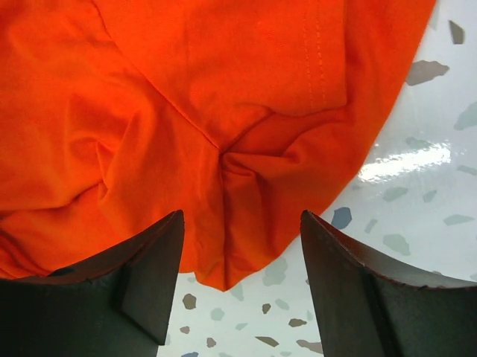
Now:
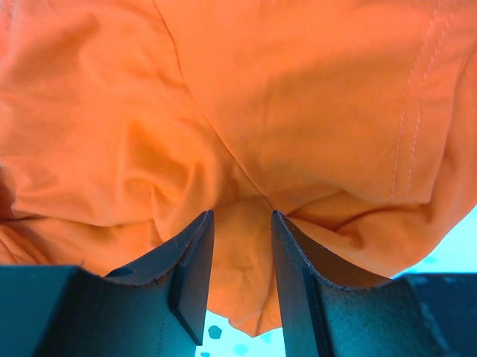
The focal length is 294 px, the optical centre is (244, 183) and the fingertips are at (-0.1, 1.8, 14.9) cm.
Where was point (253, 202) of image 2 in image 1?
[192, 140]
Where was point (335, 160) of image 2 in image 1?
[256, 82]
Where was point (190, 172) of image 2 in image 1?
[129, 124]
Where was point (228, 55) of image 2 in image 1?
[145, 5]
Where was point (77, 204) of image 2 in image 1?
[36, 191]
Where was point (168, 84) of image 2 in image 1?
[97, 45]
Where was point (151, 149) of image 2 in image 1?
[92, 112]
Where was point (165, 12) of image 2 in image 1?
out of view
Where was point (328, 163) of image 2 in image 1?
[251, 87]
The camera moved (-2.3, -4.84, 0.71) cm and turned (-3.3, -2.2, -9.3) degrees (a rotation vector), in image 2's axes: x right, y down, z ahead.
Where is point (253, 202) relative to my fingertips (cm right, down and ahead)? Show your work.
Match in image 1: (192, 140)
Lens distortion: small
Corrected for the turn = (192, 140) rotated by (3.3, 2.2, 9.3) degrees = (212, 116)
Parallax in y = 116 - 202 = -86 px
Pixels from centre = 116 - 183 = -67 px
Depth = (focal length * move down - pixels from centre * move ahead) / parallax = (294 * (-4.84) - (-67) * 0.71) / (-86) = (-1422.96 - (-47.57)) / (-86) = -1375.39 / (-86) = 16.0 cm
Right of the camera = (x - centre x) * depth / focal length = (253 - 244) * 16.0 / 294 = 0.5 cm
Down from the camera = (y - centre y) * depth / focal length = (202 - 183) * 16.0 / 294 = 1.0 cm
From the fingertips = (right, down, depth) - fingertips = (0.5, 1.0, 16.0) - (-0.1, 1.8, 14.9) = (0.6, -0.8, 1.1) cm
Would closing now pinch that exact spot? maybe
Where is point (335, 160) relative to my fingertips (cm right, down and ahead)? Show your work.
Match in image 1: (256, 82)
Lens distortion: small
Corrected for the turn = (256, 82) rotated by (3.3, 2.2, 9.3) degrees = (286, 67)
Parallax in y = 67 - 160 = -93 px
Pixels from centre = 67 - 183 = -116 px
Depth = (focal length * move down - pixels from centre * move ahead) / parallax = (294 * (-4.84) - (-116) * 0.71) / (-93) = (-1422.96 - (-82.36)) / (-93) = -1340.6 / (-93) = 14.4 cm
Right of the camera = (x - centre x) * depth / focal length = (335 - 244) * 14.4 / 294 = 4.5 cm
Down from the camera = (y - centre y) * depth / focal length = (160 - 183) * 14.4 / 294 = -1.1 cm
From the fingertips = (right, down, depth) - fingertips = (4.5, -1.1, 14.4) - (-0.1, 1.8, 14.9) = (4.6, -2.9, -0.5) cm
Would closing now pinch that exact spot? no
